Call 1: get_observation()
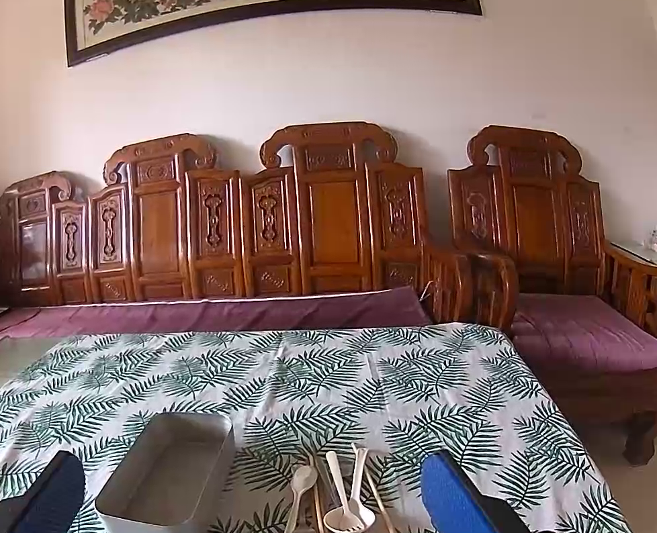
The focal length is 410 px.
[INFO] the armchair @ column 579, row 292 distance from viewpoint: 1.48 metres.
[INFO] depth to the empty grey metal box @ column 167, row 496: 0.42 metres.
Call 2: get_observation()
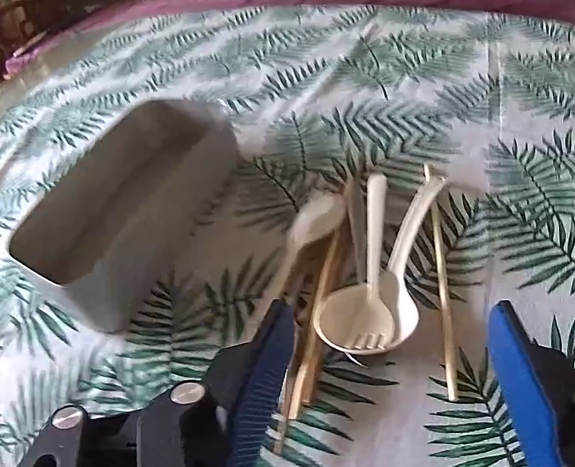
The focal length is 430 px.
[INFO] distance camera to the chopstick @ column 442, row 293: 0.25 metres.
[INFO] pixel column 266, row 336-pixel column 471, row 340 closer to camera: Pixel column 266, row 336.
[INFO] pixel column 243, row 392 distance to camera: 0.08 metres.
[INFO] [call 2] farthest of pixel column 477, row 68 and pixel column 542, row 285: Pixel column 477, row 68.
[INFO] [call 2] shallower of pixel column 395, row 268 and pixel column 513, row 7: Pixel column 395, row 268.
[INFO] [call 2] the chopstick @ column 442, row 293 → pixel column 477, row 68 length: 0.32 metres.
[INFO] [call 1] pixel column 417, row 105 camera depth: 1.53 metres.
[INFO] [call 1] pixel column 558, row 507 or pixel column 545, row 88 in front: Pixel column 558, row 507.
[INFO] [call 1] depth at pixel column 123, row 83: 1.54 metres.
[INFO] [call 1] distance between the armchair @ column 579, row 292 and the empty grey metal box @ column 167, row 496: 1.64 metres.
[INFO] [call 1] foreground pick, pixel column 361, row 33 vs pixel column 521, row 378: Pixel column 521, row 378.
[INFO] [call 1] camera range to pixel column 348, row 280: 1.55 metres.
